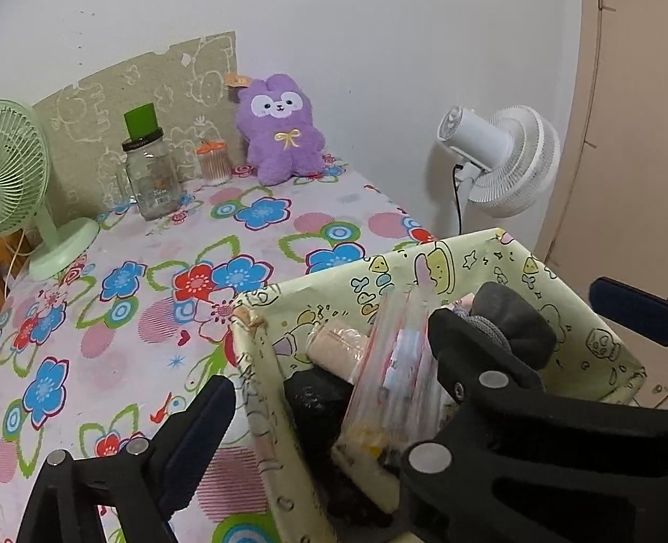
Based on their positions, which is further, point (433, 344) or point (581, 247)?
point (581, 247)

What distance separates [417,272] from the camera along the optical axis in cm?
20.4

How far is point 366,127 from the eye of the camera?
0.682 meters

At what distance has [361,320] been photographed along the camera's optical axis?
0.677ft

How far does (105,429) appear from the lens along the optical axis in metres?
0.206

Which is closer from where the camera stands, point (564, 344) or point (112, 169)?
point (564, 344)

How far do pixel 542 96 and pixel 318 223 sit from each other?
0.929m

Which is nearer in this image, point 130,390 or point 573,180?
point 130,390

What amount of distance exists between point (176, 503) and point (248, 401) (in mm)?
65

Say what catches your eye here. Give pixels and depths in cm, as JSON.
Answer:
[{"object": "purple plush toy", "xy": [281, 132], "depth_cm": 50.0}, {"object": "beige roll", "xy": [339, 343], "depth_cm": 19.1}]

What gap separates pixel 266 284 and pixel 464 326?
0.867ft

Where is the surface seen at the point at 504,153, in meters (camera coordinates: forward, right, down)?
(0.610, 0.366, -0.263)

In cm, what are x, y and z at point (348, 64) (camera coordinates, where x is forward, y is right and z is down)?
(57.9, 2.3, -43.2)

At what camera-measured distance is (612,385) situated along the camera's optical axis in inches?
5.06

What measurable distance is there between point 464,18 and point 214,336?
85.3 cm

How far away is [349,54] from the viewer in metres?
0.566

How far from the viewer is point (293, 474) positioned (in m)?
0.115

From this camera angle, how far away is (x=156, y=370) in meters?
0.255
